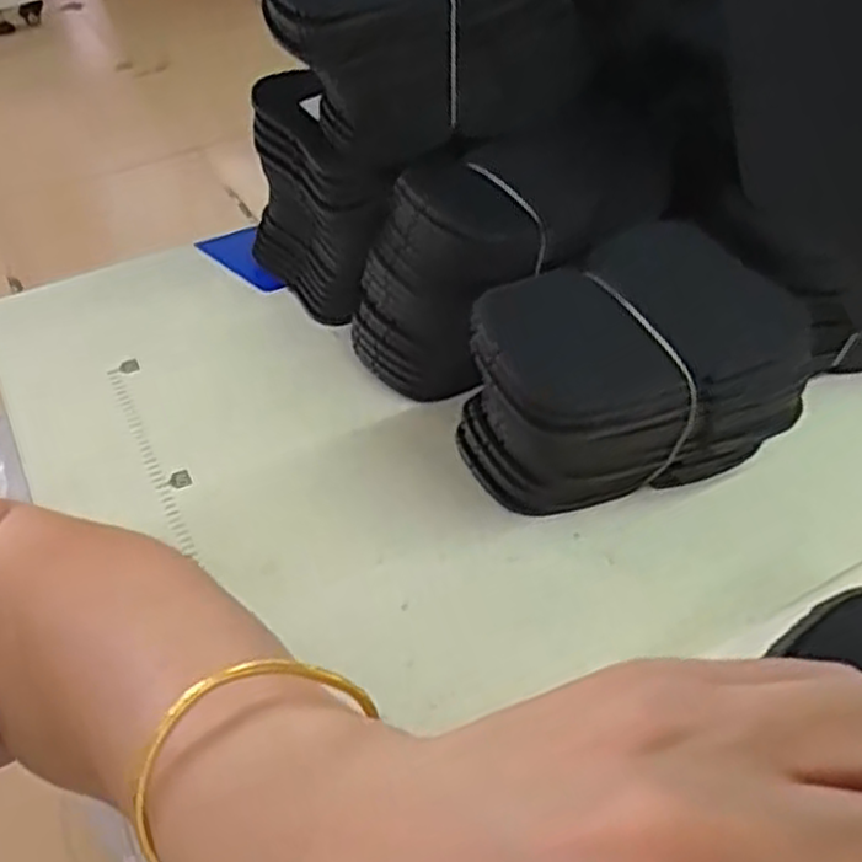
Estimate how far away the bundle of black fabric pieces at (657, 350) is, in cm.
45.4
